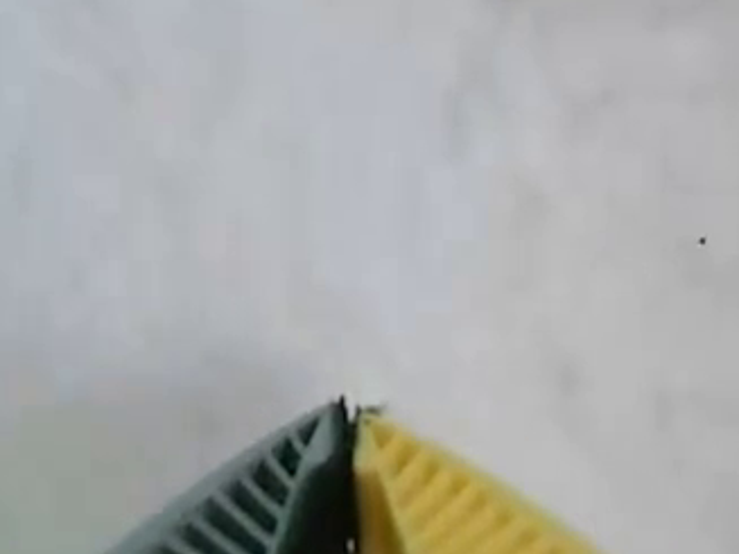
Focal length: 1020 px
camera to the surface at <428, 288> distance pls
Give it in cm. Answer in a sentence.
Answer:
I'd say 15.6 centimeters.
Find the depth of the surface at <577, 369>. Give it in cm. Tell me briefly.
Answer:
Approximately 15.2 centimeters.
what is distance of the surface at <299, 240> to the camera
Give it in cm. Tell me briefly.
Answer:
Looks like 15.9 centimeters.
Depth reading at the surface at <681, 408> in cm? Answer in a sentence.
Answer:
I'd estimate 15.0 centimeters.
